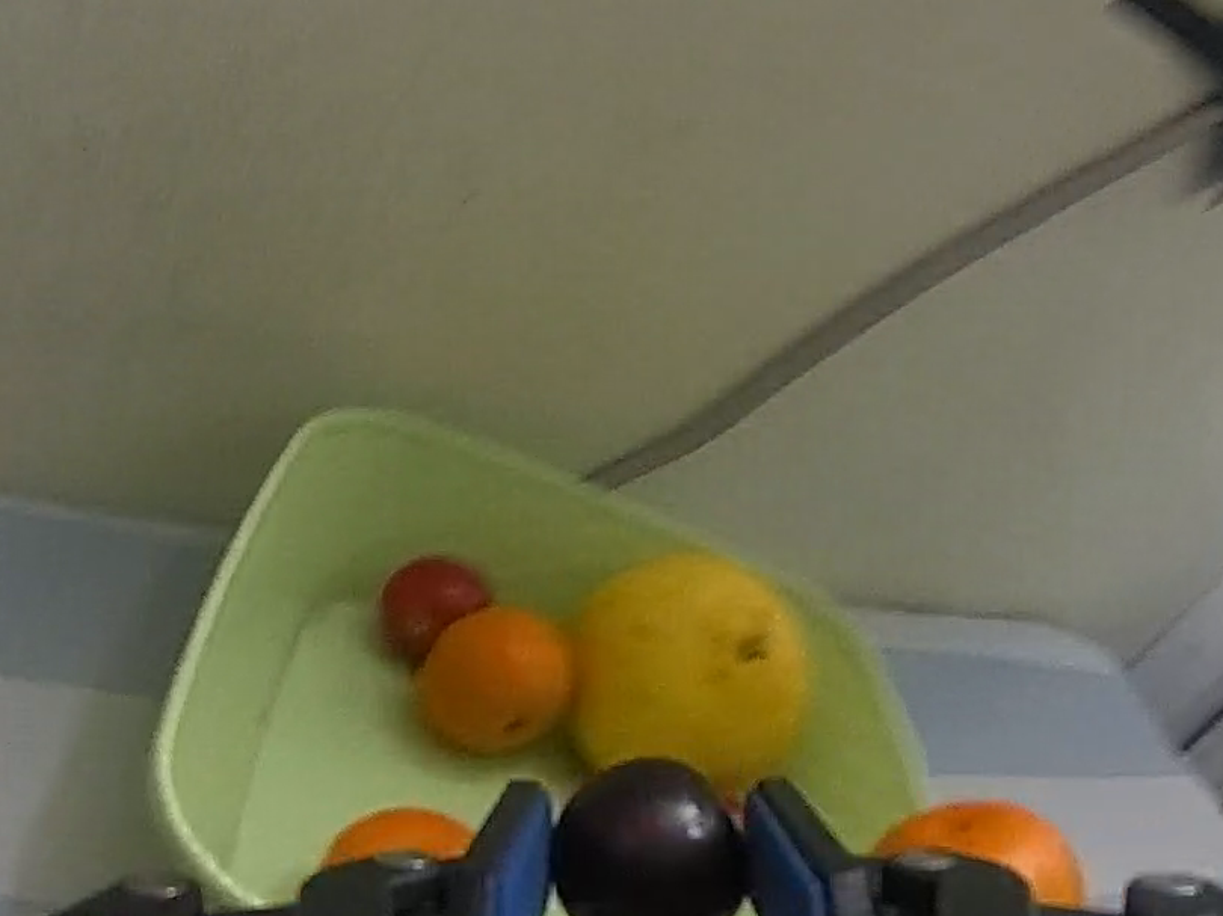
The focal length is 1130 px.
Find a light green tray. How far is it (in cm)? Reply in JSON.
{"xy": [290, 726], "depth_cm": 26.2}
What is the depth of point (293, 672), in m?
0.275
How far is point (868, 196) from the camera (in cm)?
31.2
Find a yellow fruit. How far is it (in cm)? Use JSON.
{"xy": [684, 652], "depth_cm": 27.5}
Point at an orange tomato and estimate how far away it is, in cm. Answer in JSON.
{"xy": [491, 685], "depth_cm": 26.4}
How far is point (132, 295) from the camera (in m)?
0.249
